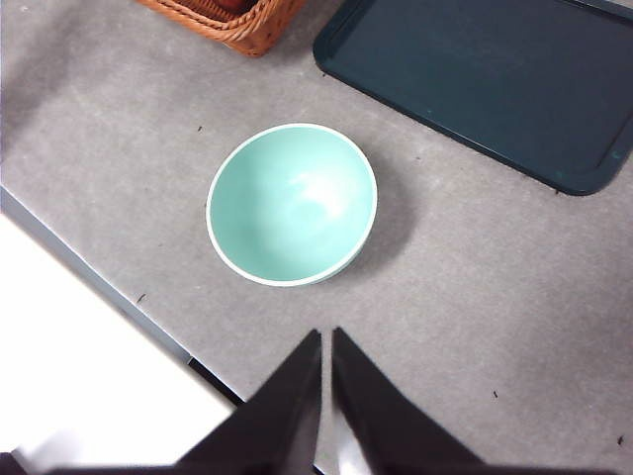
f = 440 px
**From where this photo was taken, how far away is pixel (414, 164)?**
35.7 centimetres

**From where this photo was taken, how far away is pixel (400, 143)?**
36.6 centimetres

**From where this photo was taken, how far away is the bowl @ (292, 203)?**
36.2 centimetres

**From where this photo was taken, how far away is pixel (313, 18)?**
42.5 centimetres

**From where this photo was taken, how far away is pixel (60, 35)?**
48.8 centimetres

